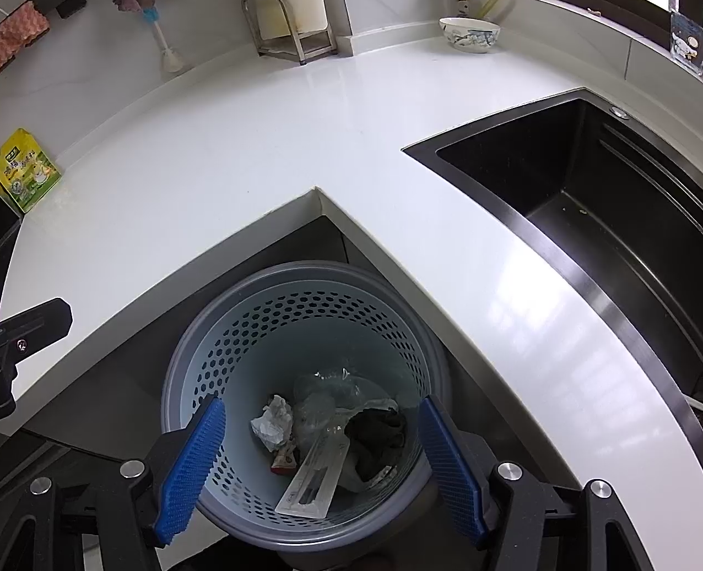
Does the spot at pixel (573, 131) sit beyond the 1000mm mark from the camera? Return JSON.
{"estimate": false}

Find a dark wad. Give the pixel, then the depth in millimetres. Return JSON.
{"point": [378, 438], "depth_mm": 414}

So is the counter at (265, 129) further from the camera than 600mm, would you say? Return JSON.
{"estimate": false}

bin visible? Return JSON.
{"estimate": true}

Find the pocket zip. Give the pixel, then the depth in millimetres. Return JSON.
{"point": null, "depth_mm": null}

Locate a crumpled tissue with one point. Return JSON.
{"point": [273, 421]}

How far back from the lens is the spot at pixel (221, 115)? [millimetres] Return JSON.
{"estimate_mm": 452}

